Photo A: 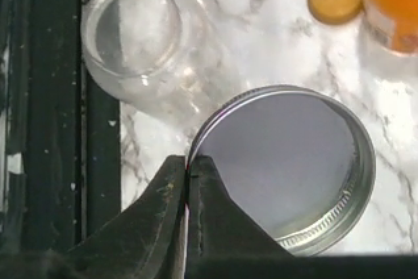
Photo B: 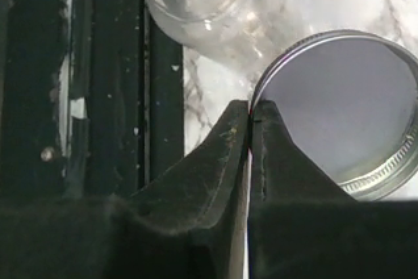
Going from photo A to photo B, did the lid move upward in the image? yes
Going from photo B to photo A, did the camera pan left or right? right
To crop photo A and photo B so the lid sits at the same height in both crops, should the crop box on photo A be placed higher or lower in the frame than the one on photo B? lower
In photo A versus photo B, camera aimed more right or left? right
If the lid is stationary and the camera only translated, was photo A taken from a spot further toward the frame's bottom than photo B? no
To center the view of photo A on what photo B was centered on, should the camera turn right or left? left
